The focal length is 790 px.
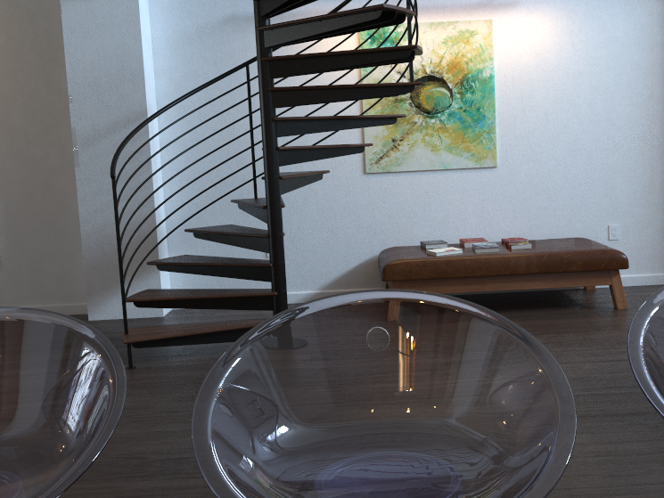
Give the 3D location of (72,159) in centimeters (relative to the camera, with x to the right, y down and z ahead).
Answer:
(-213, -73, 661)

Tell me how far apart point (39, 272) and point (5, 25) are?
2.02 m

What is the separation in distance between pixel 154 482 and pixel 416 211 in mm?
3896

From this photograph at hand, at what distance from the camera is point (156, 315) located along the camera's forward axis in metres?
6.44

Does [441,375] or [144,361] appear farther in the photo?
[144,361]

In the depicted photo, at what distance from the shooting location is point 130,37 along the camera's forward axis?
618 cm

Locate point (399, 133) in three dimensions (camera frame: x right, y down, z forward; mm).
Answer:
(559, -956, 6484)

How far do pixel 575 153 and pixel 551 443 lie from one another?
19.0 ft

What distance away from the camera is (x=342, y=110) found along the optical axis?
588cm

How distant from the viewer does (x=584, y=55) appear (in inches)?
251

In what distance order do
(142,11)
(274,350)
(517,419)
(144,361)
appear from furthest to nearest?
(142,11)
(144,361)
(274,350)
(517,419)

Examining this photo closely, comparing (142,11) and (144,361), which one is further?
(142,11)

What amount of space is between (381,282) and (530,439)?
556 cm

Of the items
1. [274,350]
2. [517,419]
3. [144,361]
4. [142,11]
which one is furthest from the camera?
[142,11]

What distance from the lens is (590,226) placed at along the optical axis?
654cm

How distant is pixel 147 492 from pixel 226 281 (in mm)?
3701

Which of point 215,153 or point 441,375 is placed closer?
point 441,375

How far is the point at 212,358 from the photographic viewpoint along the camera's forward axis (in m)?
5.01

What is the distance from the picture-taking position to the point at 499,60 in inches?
252

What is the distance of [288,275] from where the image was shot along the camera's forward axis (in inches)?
263

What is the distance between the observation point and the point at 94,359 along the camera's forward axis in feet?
4.18

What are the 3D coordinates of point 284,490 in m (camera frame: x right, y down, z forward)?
(-0.06, 0.33, 1.09)

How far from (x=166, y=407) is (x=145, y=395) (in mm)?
271
